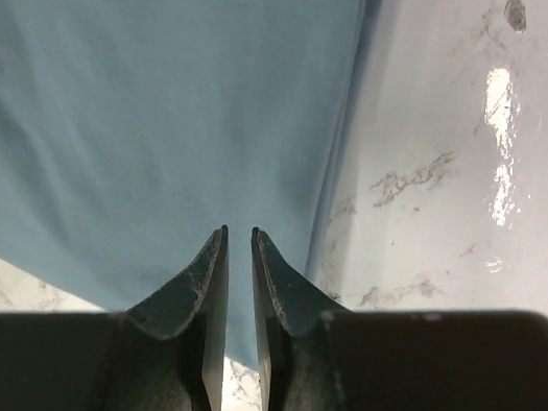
How far should the end effector advance along its axis to be level with the cloth at pixel (161, 77)? Roughly is fine. Don't use digits.
three inches

Would the gripper have to move left or right to meet the cloth at pixel (161, 77)?
left

